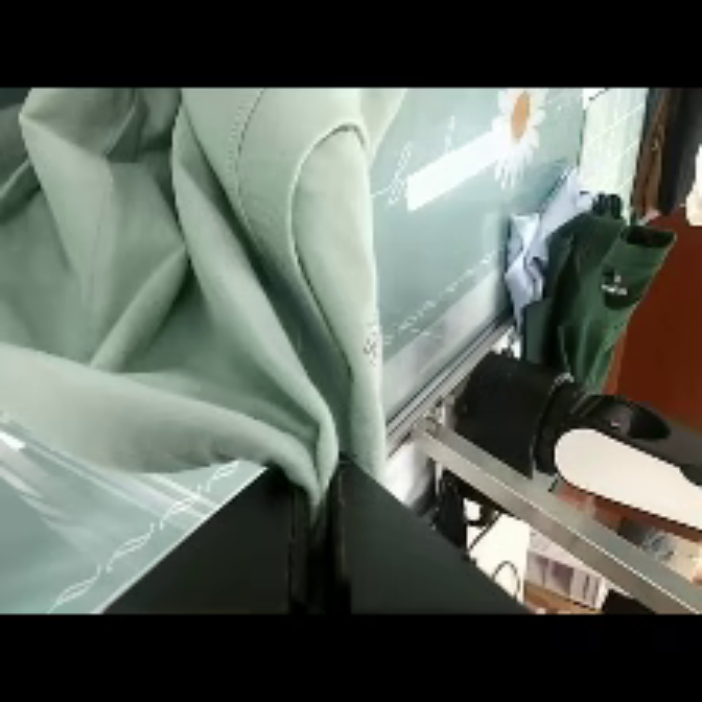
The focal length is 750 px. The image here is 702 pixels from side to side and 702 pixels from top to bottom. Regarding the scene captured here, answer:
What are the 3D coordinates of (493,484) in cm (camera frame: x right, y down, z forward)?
(11.9, 8.6, 53.6)

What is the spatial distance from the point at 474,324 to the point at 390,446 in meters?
0.173

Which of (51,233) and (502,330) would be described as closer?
(51,233)

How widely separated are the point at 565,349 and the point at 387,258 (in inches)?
12.00

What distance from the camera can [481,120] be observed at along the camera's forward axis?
1.902 feet

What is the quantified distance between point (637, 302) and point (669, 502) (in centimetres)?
31.0

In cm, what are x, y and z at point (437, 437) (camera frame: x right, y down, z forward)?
(8.5, 5.7, 58.1)

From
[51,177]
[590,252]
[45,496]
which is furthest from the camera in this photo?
[590,252]

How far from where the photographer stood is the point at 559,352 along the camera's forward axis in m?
0.738

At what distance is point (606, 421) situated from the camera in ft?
1.995

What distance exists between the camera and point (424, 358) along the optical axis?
2.004ft

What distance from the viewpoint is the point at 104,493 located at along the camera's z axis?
347 mm

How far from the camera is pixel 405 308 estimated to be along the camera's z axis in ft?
1.832

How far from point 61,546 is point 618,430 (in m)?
0.437

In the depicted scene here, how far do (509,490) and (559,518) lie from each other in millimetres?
39

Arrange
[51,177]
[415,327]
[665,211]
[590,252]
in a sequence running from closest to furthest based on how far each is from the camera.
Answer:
[51,177] → [415,327] → [590,252] → [665,211]

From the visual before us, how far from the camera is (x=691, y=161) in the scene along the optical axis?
1088mm

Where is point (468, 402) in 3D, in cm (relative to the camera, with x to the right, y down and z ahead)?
(12.2, 3.4, 65.0)

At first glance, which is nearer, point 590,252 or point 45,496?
point 45,496

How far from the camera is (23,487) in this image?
1.011 ft

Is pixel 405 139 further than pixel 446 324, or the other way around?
pixel 446 324

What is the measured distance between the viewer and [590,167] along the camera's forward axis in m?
0.860

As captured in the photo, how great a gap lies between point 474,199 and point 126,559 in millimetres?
398
